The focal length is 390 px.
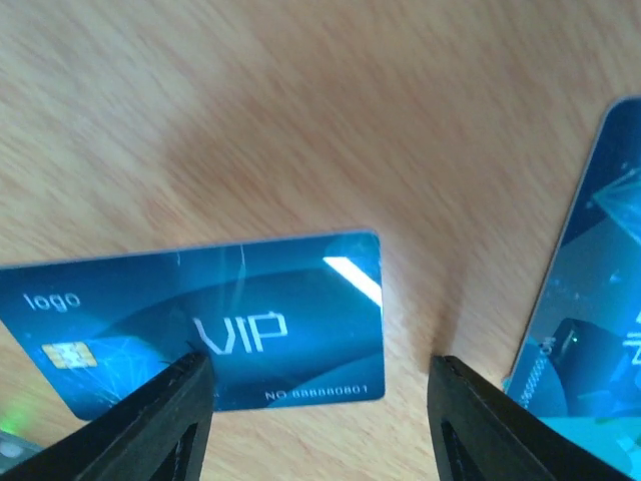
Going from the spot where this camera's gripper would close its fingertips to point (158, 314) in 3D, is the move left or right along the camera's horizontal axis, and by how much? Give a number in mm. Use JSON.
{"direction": "left", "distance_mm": 36}

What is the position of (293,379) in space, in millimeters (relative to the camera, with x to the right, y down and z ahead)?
(-6, 36, 100)

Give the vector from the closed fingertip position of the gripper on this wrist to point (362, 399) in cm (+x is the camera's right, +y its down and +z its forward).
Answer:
(1.1, 1.0, 0.9)

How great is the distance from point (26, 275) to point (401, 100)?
82mm

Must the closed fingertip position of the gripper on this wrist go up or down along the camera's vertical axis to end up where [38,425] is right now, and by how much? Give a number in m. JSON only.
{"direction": "down", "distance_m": 0.020}

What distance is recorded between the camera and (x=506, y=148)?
0.220 ft

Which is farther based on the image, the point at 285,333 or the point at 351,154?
the point at 285,333

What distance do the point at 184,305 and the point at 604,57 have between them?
0.088 m

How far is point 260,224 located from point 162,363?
0.048 m

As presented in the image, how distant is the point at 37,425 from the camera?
112 mm

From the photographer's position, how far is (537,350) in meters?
0.093

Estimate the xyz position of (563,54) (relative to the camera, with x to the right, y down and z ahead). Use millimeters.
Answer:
(37, -28, 59)

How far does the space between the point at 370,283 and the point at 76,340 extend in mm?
70

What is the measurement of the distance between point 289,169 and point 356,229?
0.017m

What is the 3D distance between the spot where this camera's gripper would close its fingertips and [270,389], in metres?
0.015

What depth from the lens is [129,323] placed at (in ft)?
0.292

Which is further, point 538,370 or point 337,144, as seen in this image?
point 538,370

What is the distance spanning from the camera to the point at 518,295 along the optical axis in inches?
3.35

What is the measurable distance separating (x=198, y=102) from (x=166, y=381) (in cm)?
5.3

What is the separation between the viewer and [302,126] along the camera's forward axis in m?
0.065

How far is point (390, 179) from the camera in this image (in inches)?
2.76

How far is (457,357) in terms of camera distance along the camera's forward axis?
9.1 centimetres

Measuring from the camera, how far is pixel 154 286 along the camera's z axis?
0.272ft

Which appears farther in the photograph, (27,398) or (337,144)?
(27,398)

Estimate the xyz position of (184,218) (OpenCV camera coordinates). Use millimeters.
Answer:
(-25, -4, 75)
